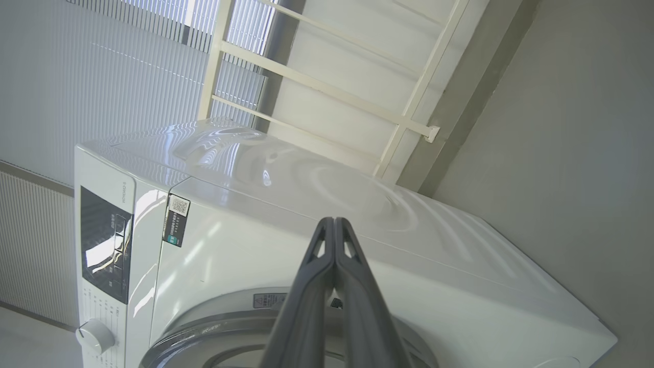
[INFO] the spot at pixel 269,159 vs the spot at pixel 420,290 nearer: the spot at pixel 420,290
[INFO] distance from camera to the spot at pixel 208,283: 308 millimetres
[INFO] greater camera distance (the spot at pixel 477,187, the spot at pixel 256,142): the spot at pixel 477,187
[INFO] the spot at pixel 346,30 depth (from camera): 949 millimetres
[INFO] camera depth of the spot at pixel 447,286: 312 millimetres
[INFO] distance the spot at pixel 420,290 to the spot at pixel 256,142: 465 millimetres
